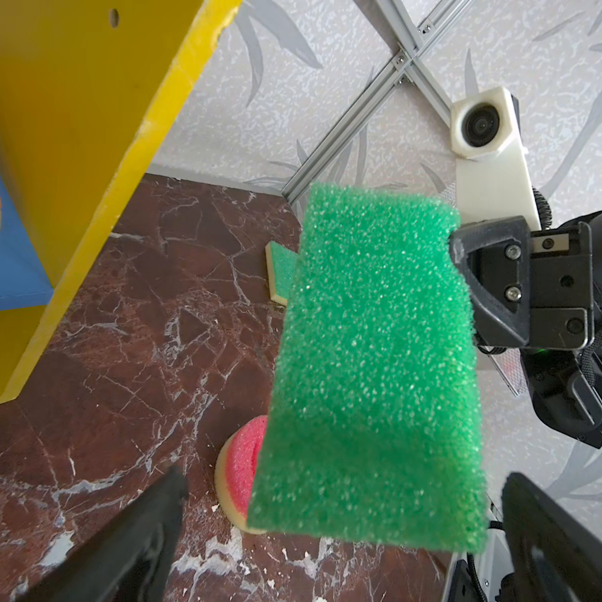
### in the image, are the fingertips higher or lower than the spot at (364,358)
In the image, the fingertips appear lower than the spot at (364,358).

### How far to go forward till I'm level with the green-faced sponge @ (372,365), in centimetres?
The green-faced sponge @ (372,365): 2.6 cm.

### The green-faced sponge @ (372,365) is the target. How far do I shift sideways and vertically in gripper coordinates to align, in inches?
The gripper should go 0.4 in right and 0.9 in up.

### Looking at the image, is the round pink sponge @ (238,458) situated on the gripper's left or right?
Going by the photo, left.

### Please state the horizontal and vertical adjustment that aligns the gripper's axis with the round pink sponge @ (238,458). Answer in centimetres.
The alignment correction needed for the round pink sponge @ (238,458) in the gripper's own frame is 9.7 cm left and 18.8 cm down.

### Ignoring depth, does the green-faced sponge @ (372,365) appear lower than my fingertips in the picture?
No.

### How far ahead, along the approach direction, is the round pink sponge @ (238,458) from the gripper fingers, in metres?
I'd say 0.169 m.

